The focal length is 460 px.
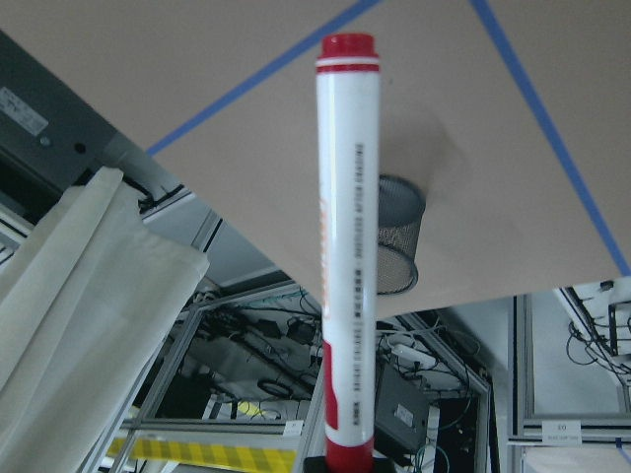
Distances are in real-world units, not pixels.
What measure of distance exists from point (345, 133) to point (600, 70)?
0.325 meters

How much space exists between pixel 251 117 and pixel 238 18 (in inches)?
4.19

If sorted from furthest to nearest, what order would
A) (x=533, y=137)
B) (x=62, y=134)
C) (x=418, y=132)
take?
(x=62, y=134), (x=418, y=132), (x=533, y=137)

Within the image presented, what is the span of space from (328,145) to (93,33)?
47.5 centimetres

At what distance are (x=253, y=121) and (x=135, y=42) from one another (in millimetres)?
140

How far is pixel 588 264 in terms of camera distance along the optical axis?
50.0cm

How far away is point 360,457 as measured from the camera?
0.128 meters

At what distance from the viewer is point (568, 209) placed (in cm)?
44.8

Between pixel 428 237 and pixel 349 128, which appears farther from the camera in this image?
pixel 428 237

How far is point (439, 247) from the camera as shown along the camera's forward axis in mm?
563

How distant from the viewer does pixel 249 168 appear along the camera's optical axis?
0.551 metres

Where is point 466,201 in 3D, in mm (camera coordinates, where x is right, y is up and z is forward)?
(161, 39, 486)

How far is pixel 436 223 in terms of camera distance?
0.529m

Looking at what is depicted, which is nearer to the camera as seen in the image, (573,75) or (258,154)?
(573,75)

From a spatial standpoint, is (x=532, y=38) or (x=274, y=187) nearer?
(x=532, y=38)

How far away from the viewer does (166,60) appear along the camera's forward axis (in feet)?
1.525

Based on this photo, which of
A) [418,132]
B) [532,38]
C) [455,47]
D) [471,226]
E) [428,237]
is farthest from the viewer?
[428,237]

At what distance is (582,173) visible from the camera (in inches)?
16.10

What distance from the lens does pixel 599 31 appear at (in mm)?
314

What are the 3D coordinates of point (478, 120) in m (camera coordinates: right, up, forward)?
(0.143, 0.103, 0.402)

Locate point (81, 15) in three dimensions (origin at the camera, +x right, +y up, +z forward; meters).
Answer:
(-0.236, 0.225, 0.459)

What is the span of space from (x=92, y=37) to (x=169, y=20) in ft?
0.350

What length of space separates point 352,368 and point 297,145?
0.398m
